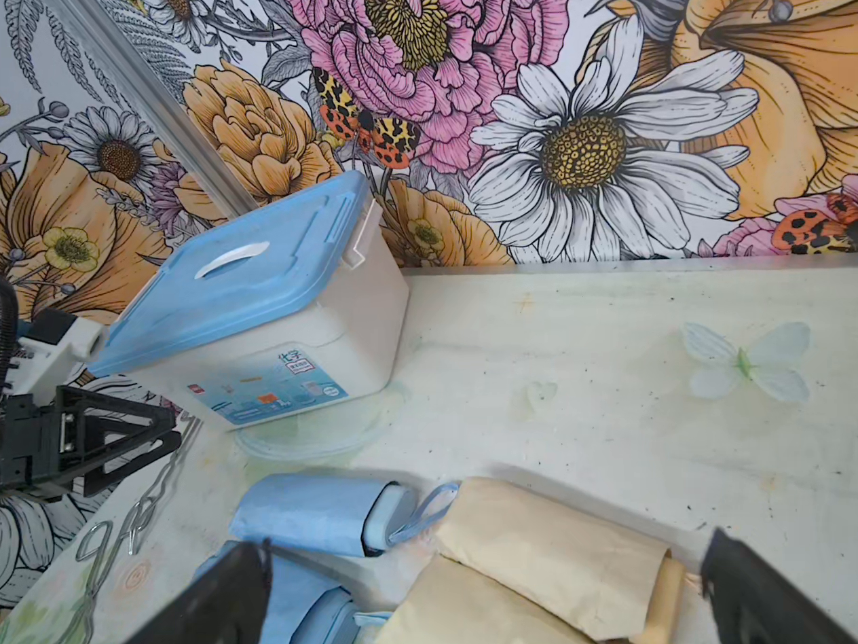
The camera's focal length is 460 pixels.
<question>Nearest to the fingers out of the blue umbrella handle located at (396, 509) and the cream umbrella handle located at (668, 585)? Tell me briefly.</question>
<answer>The nearer one: the cream umbrella handle.</answer>
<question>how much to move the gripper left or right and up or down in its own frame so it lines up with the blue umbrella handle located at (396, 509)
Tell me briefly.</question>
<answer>Move the gripper 8.7 cm left and 25.9 cm down.</answer>
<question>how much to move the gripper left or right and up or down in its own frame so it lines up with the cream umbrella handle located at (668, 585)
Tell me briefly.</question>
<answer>It's 11.2 cm right and 19.3 cm down.</answer>
